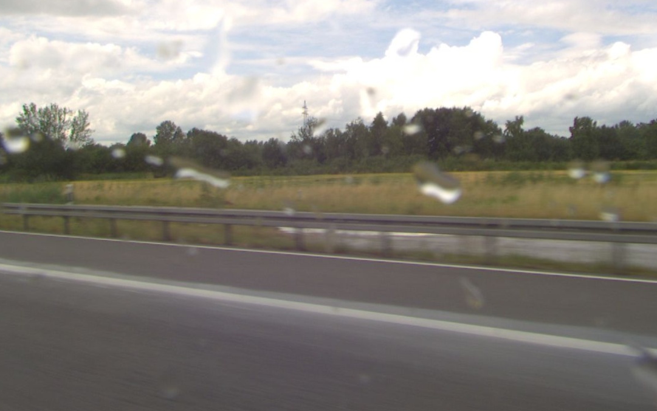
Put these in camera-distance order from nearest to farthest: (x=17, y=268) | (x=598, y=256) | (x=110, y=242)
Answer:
(x=17, y=268) → (x=598, y=256) → (x=110, y=242)

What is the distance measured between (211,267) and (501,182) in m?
27.6

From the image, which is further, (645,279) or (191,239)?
(191,239)

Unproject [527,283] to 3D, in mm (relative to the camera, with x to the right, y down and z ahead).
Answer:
(2653, 990, 8106)

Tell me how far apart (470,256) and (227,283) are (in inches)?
194

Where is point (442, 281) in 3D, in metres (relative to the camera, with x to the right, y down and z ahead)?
(1.54, 0.99, 8.25)

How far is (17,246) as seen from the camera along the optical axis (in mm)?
12459

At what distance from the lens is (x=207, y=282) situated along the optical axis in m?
8.29

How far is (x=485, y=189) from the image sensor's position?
34235 millimetres

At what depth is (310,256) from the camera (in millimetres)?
10841

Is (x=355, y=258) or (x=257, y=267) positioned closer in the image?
(x=257, y=267)

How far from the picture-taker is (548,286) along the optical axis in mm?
8019

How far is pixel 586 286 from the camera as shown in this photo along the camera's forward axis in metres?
7.91

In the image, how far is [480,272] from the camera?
9172 millimetres

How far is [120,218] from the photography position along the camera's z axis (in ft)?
53.6

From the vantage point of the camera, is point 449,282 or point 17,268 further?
point 17,268

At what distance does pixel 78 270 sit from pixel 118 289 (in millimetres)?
1957

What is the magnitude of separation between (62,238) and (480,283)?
33.6 feet

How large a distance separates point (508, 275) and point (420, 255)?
274 cm

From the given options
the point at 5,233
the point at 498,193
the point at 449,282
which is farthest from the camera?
the point at 498,193

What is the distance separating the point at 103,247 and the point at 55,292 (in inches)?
191

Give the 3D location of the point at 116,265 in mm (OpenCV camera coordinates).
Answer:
(-3433, 939, 9658)

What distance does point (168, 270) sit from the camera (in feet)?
29.9
